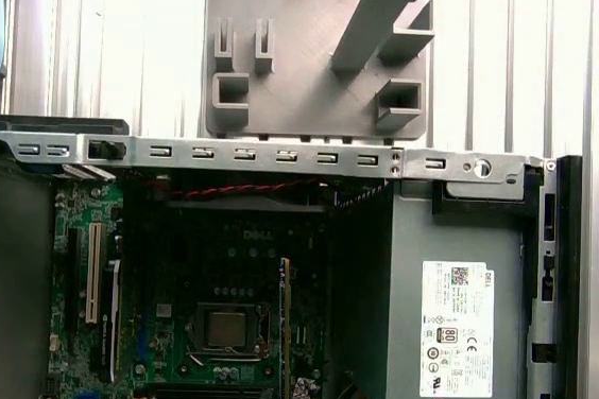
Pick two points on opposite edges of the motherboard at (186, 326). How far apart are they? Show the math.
Real size: about 24.1 cm
Edges: (51, 317), (323, 337)
Size in pixels = sqrt((323 - 51)^2 + (337 - 317)^2) = 273 px
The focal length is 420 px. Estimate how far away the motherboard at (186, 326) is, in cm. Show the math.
Distance = focal length * real size / size in pixels = 420 * 24.1 / 273 = 37.1 cm
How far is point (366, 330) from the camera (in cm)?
28.1
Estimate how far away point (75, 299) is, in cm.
36.4
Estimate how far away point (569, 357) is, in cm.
22.7
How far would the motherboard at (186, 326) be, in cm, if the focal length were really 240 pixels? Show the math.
Distance = focal length * real size / size in pixels = 240 * 24.1 / 273 = 21.2 cm
